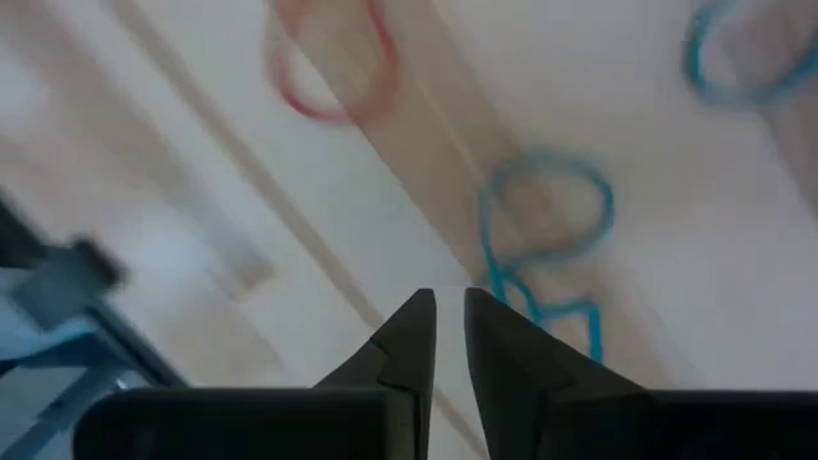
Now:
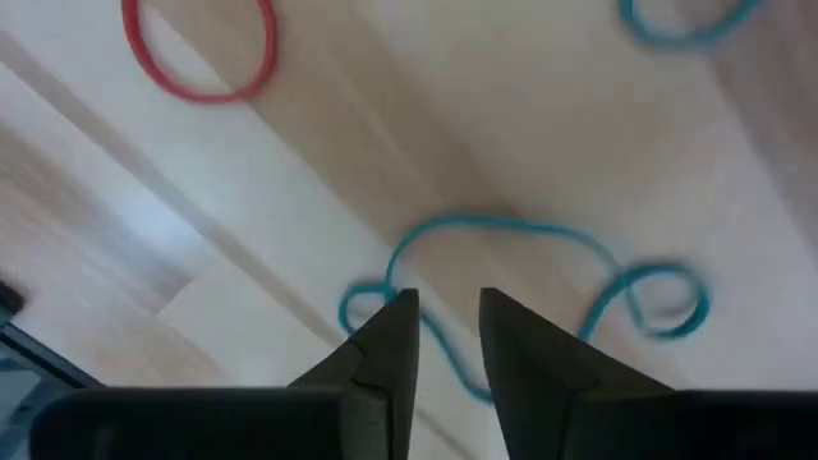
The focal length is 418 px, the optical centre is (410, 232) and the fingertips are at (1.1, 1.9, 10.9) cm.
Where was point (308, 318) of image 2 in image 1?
[372, 319]
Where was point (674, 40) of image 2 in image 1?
[730, 97]
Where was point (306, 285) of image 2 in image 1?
[376, 288]
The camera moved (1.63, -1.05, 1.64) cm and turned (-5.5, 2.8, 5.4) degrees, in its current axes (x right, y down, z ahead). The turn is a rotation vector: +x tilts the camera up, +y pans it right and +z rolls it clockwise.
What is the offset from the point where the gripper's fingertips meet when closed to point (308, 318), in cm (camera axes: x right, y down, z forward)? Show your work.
Same point in image 1: (372, 319)
Lens distortion: small
With the camera's turn undone = (372, 319) rotated by (5.5, -2.8, -5.4) degrees = (358, 282)
Parallax in x = 358 - 308 = 50 px
Pixels from centre = 358 - 410 = -52 px
Depth = (focal length · move right - pixels from centre · move ahead) / parallax = (418 · 1.63 - (-52) · 1.64) / 50 = (681.34 - (-85.28)) / 50 = 766.62 / 50 = 15.3 cm
Right of the camera = (x - centre x) · depth / focal length = (308 - 410) · 15.3 / 418 = -3.7 cm
Down from the camera = (y - centre y) · depth / focal length = (318 - 232) · 15.3 / 418 = 3.1 cm
Offset = (right, down, depth) - fingertips = (-3.7, 3.1, 15.3) - (1.1, 1.9, 10.9) = (-4.8, 1.2, 4.4) cm
If I closed now, would that point be between the fingertips? no
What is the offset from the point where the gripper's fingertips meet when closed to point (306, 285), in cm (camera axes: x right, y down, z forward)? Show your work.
Same point in image 1: (376, 288)
Lens distortion: small
With the camera's turn undone = (376, 288) rotated by (5.5, -2.8, -5.4) degrees = (359, 252)
Parallax in x = 359 - 306 = 53 px
Pixels from centre = 359 - 410 = -51 px
Depth = (focal length · move right - pixels from centre · move ahead) / parallax = (418 · 1.63 - (-51) · 1.64) / 53 = (681.34 - (-83.64)) / 53 = 764.98 / 53 = 14.4 cm
Right of the camera = (x - centre x) · depth / focal length = (306 - 410) · 14.4 / 418 = -3.6 cm
Down from the camera = (y - centre y) · depth / focal length = (285 - 232) · 14.4 / 418 = 1.8 cm
Offset = (right, down, depth) - fingertips = (-3.6, 1.8, 14.4) - (1.1, 1.9, 10.9) = (-4.7, -0.1, 3.5) cm
If I closed now, would that point be between the fingertips? no
